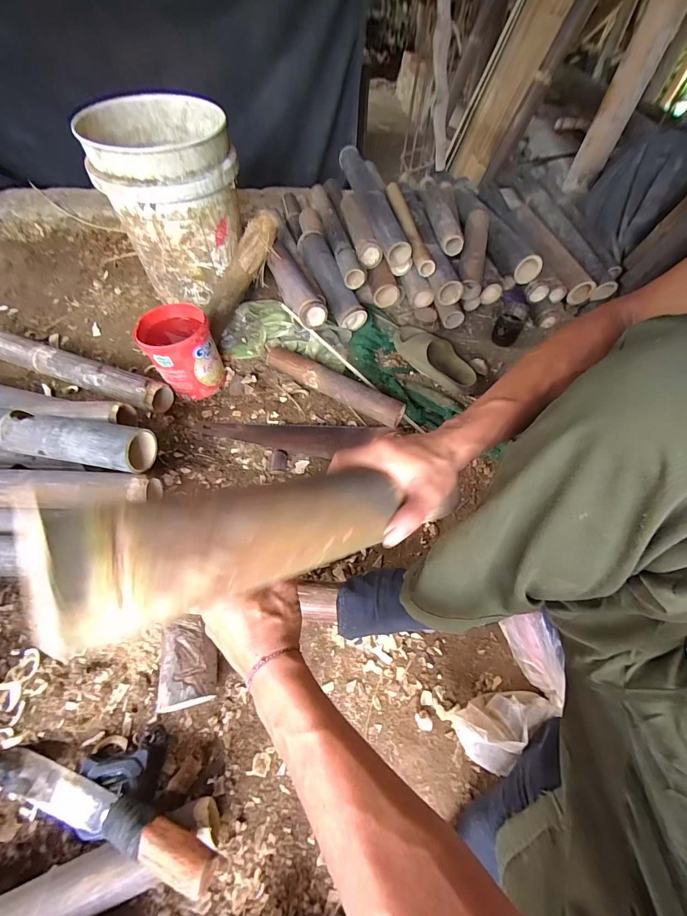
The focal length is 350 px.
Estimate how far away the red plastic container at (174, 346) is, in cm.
77.7
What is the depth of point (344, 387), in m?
0.779
